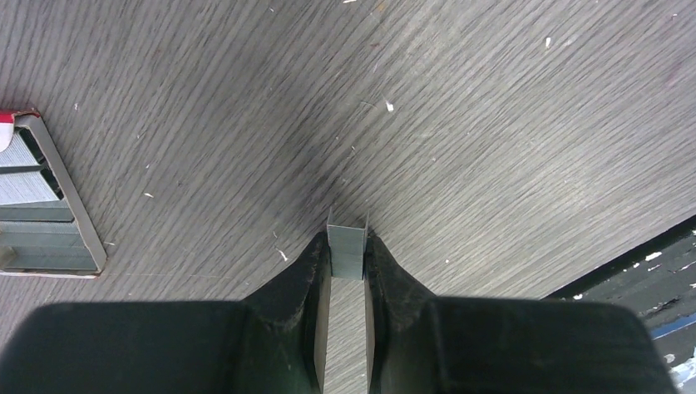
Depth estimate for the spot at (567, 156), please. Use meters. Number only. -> 0.128
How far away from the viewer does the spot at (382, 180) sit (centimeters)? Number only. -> 13.2
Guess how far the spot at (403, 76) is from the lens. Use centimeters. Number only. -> 11.0
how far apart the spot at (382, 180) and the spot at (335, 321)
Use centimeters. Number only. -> 8.9
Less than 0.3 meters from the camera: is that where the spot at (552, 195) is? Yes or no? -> Yes.
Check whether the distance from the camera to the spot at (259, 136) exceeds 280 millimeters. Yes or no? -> No.
